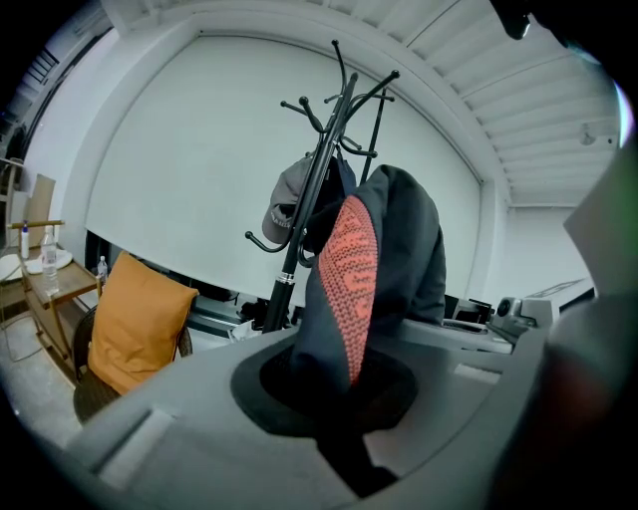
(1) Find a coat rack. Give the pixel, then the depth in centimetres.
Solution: column 311, row 183, 34.4 cm
